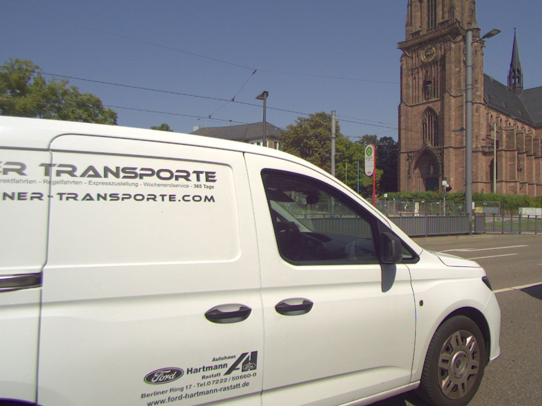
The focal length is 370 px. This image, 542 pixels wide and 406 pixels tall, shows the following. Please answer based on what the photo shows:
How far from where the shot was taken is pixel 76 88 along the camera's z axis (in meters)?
1.68

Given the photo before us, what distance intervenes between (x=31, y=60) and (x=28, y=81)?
95mm

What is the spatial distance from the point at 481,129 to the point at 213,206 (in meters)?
81.2

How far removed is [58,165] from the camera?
63.8 inches

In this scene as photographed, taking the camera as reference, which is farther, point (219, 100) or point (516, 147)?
point (516, 147)

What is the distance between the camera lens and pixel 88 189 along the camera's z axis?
1.69 meters

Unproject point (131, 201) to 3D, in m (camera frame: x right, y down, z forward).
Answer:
(-0.61, -0.01, 1.67)

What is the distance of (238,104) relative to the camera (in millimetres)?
1982

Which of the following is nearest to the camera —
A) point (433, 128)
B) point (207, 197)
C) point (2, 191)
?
point (2, 191)

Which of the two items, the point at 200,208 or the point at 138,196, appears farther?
the point at 200,208

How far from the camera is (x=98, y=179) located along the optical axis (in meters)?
1.66

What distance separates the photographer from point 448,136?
211 ft

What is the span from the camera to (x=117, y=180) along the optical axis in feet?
5.54

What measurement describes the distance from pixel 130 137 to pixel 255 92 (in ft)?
2.30

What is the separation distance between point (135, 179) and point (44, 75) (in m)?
0.56

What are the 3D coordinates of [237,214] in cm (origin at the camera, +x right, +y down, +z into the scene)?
(-16, 6, 187)

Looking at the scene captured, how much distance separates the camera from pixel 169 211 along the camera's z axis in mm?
1801

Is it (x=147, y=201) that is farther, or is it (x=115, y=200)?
(x=147, y=201)

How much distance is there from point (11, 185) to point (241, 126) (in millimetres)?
1048

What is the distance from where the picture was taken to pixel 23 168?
160 cm

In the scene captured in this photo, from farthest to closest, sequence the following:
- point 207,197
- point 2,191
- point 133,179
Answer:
point 207,197
point 133,179
point 2,191

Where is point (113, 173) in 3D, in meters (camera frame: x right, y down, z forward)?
(-0.70, -0.13, 1.70)

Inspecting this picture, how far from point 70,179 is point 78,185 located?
0.13ft
